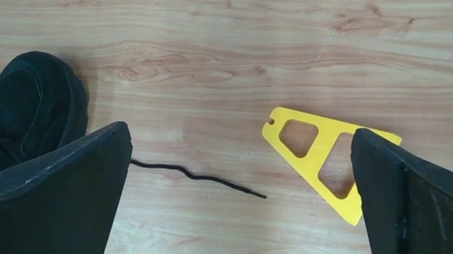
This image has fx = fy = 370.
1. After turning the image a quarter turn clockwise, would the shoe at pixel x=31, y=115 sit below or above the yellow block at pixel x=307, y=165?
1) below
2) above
2) above
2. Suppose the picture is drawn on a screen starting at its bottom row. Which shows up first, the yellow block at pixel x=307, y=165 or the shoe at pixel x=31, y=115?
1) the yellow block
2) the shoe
1) the yellow block
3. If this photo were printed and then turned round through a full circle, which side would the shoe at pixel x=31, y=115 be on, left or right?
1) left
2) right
1) left
